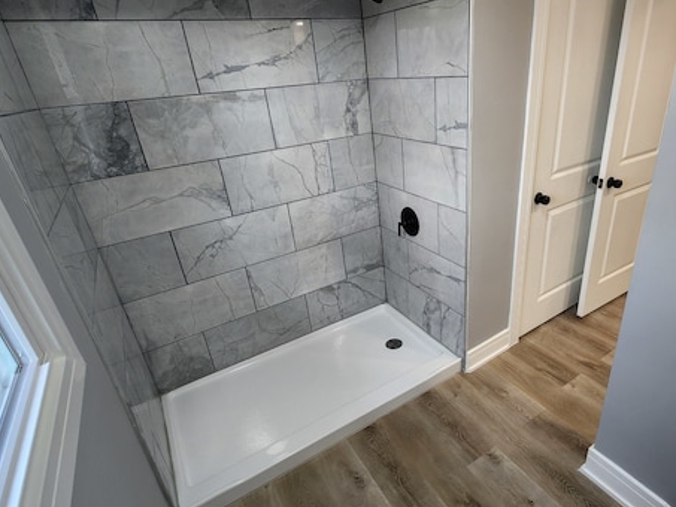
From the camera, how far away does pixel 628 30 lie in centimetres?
156

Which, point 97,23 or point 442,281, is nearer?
point 97,23

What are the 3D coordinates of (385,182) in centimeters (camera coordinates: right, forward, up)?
(28, 217, 39)

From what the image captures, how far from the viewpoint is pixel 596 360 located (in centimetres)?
194

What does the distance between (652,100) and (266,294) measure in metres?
2.21

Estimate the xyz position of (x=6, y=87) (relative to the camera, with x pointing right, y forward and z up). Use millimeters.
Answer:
(-866, 1185, 445)

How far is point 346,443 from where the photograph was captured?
1.77m

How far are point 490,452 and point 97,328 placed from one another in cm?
149

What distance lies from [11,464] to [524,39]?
189 centimetres

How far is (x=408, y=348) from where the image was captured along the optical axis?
2.20m

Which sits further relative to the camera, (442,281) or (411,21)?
(442,281)

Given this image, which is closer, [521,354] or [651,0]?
[651,0]

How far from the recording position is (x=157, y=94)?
1681mm

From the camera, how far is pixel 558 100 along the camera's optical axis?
168cm

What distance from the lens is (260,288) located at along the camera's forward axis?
7.07 feet

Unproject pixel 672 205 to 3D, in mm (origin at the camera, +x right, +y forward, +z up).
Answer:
(868, 926, 126)

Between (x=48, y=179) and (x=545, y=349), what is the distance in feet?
7.41

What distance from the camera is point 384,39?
1.81 m

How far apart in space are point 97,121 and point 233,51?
1.94 ft

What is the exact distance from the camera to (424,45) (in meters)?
1.59

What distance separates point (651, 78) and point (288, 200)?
6.16 feet
